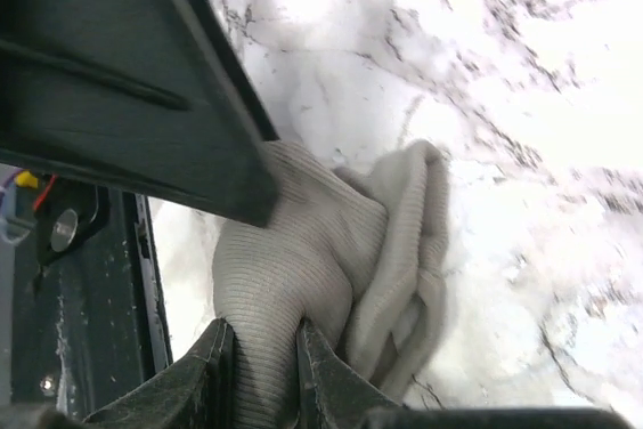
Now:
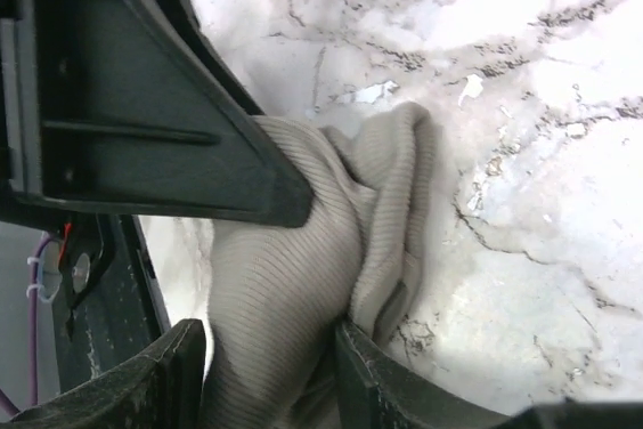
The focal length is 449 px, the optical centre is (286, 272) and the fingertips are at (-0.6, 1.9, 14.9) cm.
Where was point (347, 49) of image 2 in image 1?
[449, 109]
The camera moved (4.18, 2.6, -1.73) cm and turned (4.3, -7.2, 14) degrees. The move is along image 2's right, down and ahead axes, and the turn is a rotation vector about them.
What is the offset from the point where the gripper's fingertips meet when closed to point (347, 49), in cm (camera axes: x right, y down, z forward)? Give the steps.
In image 1: (449, 109)
Lens distortion: small
Without the rotation = (449, 109) rotated by (-4.3, 7.2, -14) degrees = (468, 97)
Parallax in x = 468 − 347 = 121 px
Pixels from centre = 468 − 286 = 182 px
Depth = (focal length × move right − pixels from centre × move ahead) ÷ parallax = (449 × 4.18 − 182 × (-1.73)) ÷ 121 = (1876.82 − (-314.86)) ÷ 121 = 2191.68 ÷ 121 = 18.1 cm
Right of the camera = (x − centre x) × depth ÷ focal length = (347 − 286) × 18.1 ÷ 449 = 2.5 cm
Down from the camera = (y − centre y) × depth ÷ focal length = (49 − 272) × 18.1 ÷ 449 = -9.0 cm
From the fingertips = (right, down, depth) − fingertips = (2.5, -9.0, 18.1) − (-0.6, 1.9, 14.9) = (3.1, -10.9, 3.2) cm
Between the fingers? no
